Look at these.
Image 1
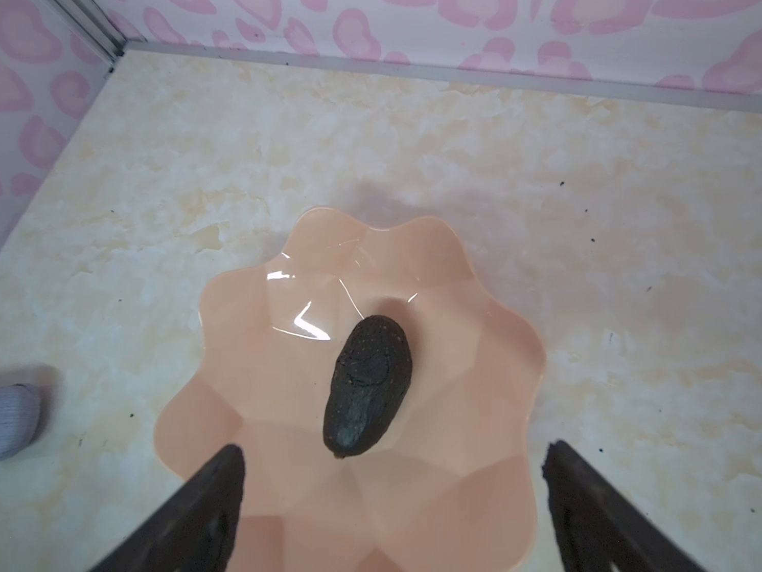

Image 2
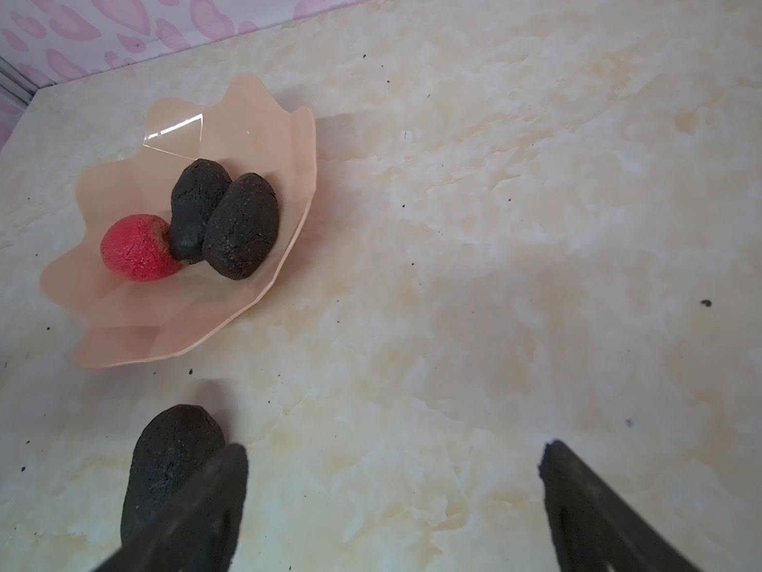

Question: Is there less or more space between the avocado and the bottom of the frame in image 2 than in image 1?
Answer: More.

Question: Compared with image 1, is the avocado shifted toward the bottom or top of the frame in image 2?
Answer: Top.

